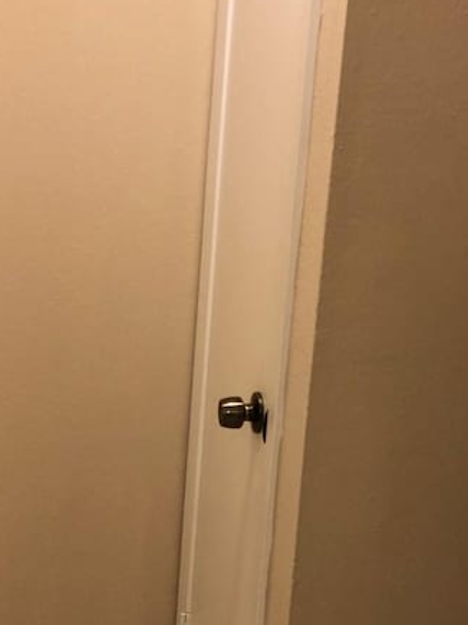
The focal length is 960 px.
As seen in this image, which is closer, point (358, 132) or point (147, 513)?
point (358, 132)

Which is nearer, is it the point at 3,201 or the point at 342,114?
the point at 342,114

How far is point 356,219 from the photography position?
126 centimetres

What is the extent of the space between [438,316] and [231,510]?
55cm

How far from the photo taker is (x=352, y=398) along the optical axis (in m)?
1.30

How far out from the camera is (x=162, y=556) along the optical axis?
1995mm

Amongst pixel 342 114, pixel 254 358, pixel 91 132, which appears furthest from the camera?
pixel 91 132

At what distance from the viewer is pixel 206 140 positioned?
1.87 m

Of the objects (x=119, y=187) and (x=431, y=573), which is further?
(x=119, y=187)

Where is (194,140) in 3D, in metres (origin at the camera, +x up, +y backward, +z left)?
(0.32, -1.87, 0.07)

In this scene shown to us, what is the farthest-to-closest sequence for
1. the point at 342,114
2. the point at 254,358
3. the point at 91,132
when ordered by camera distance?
the point at 91,132
the point at 254,358
the point at 342,114

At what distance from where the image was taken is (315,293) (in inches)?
50.1

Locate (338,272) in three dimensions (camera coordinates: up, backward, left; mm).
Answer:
(51, -1261, -135)

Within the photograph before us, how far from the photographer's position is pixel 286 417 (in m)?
1.36

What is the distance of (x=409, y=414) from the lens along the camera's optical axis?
1324 millimetres

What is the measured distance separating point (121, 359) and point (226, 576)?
1.60 feet

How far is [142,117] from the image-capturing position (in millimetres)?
1836

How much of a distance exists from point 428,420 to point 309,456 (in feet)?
0.59

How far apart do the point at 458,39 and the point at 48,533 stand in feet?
4.03

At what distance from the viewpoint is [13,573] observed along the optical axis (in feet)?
6.29

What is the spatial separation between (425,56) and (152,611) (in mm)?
1296

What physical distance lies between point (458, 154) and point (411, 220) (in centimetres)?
10

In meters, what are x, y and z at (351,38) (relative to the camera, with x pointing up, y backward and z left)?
(0.33, -1.21, -0.14)
